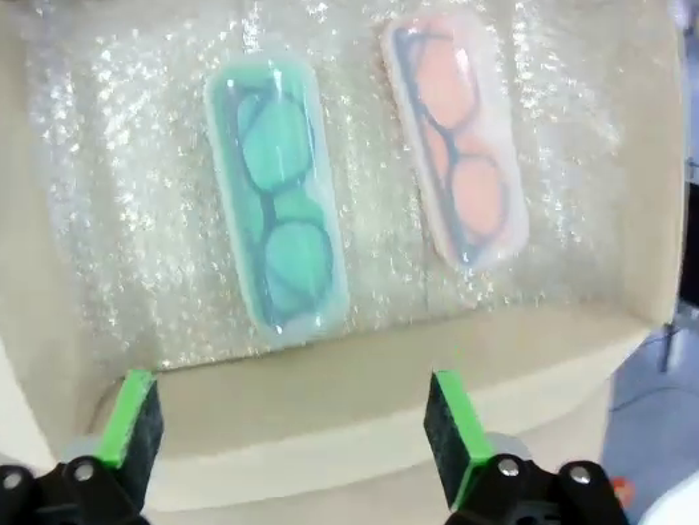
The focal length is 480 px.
Q1. Give the 3D distance separating the pink case at (453, 140) and the surface at (24, 226).
(A) 23.7 cm (B) 12.7 cm
A1. A

Q2. Order the pink case at (453, 140) and the surface at (537, 508) by distance to the camera: which is closest?
(A) the pink case at (453, 140) (B) the surface at (537, 508)
A2. B

Q3. Tell me if the surface at (363, 243) is nearer to the camera than 10 cm.
(A) No (B) Yes
A3. A

Q4. Do you think the surface at (24, 226) or the surface at (360, 69) is closer to the camera?
(A) the surface at (360, 69) (B) the surface at (24, 226)
A4. B

Q5. Quick one: depth of the surface at (117, 307)?
(A) 44.2 cm (B) 27.0 cm
A5. B

Q6. Please report the distance between the lens and the surface at (524, 209).
(A) 14.1 cm (B) 58.8 cm (C) 28.8 cm
A6. C

Q7. How much is the distance from the surface at (524, 209) to the surface at (363, 243)?
(A) 31.0 cm (B) 10.4 cm (C) 18.0 cm
A7. B

Q8. Find the depth of the surface at (338, 344).
(A) 59.9 cm (B) 29.9 cm
A8. B

